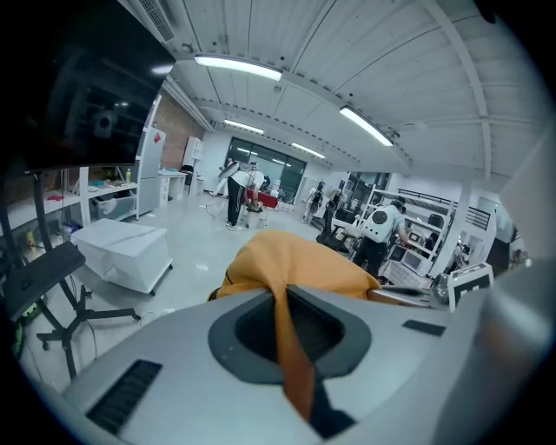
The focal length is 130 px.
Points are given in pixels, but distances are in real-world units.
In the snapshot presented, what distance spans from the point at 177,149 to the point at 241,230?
3.093 meters

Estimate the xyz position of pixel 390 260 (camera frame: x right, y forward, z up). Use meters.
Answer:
(1.598, 1.546, -0.555)

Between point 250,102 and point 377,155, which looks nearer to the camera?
point 250,102

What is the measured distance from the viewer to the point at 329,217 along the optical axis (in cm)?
212.2

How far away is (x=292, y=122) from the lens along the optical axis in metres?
2.995

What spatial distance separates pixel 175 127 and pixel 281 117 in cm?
279.1

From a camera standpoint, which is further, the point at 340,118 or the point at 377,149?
the point at 377,149

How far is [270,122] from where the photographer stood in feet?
10.277

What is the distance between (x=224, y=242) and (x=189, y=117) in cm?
389.6

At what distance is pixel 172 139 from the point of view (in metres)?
2.489

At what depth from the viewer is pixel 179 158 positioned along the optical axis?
3145 mm

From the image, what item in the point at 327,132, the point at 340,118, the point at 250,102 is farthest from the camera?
the point at 327,132

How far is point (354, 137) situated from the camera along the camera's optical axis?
264.0cm

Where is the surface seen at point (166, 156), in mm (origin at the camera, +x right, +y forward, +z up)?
(-2923, 2535, 1678)

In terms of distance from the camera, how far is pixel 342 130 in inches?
101.40

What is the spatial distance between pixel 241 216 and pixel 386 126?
3765mm

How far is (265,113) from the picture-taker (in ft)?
9.389

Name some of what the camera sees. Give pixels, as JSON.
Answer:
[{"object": "orange cloth", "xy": [286, 340]}]
